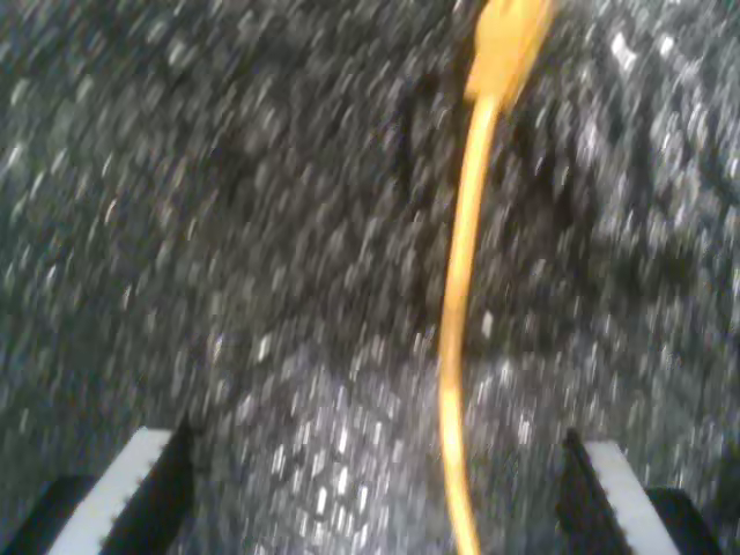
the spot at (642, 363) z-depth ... 0.206m
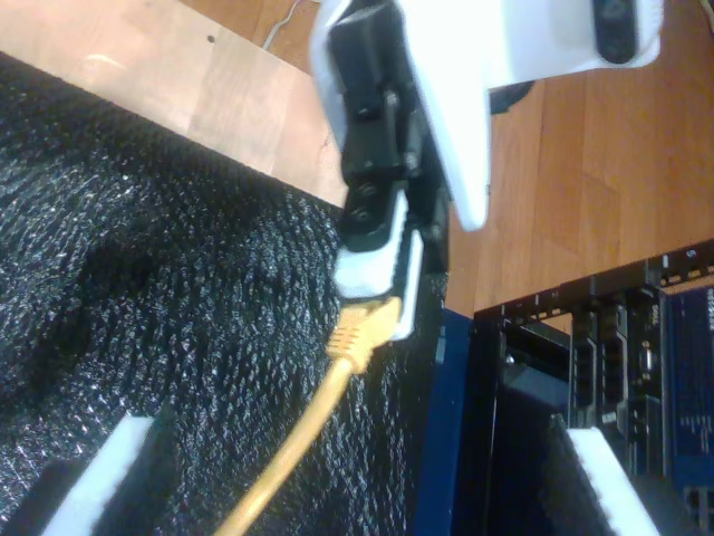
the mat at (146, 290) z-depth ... 0.482m
